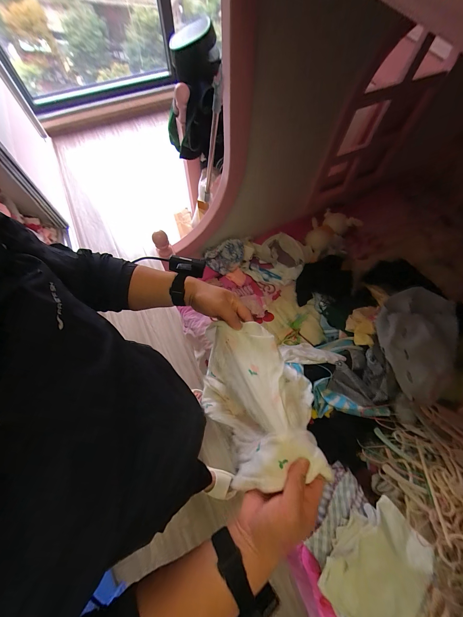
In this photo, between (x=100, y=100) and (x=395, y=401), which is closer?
(x=395, y=401)

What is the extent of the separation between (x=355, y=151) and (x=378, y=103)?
175 mm

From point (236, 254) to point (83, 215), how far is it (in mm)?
1385

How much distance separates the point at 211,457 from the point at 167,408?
45.33 inches

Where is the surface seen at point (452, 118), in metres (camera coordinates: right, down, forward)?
(0.936, -0.806, 1.030)

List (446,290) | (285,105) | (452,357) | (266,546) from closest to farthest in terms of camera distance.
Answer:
1. (266,546)
2. (285,105)
3. (452,357)
4. (446,290)

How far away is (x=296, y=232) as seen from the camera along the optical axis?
120.4cm

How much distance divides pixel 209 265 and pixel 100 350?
2.790 feet

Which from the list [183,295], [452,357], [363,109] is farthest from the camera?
[363,109]

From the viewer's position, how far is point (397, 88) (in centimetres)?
81.8

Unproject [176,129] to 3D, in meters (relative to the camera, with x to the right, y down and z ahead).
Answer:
(-0.238, -0.768, 1.043)

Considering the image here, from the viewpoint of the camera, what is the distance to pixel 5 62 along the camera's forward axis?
1558mm

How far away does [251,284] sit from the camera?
109.4cm

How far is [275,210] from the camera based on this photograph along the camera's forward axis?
3.672 feet

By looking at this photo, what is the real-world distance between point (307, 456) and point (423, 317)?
70.2 cm

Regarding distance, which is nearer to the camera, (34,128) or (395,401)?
(395,401)

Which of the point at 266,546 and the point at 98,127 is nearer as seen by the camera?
the point at 266,546

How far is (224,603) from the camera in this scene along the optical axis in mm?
253

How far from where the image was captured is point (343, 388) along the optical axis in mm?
794

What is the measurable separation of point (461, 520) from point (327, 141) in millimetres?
1124

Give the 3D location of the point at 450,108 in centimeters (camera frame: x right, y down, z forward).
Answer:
(87.2, -79.6, 96.6)

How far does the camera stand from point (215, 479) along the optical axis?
1.169 meters

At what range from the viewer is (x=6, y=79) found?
1513 mm
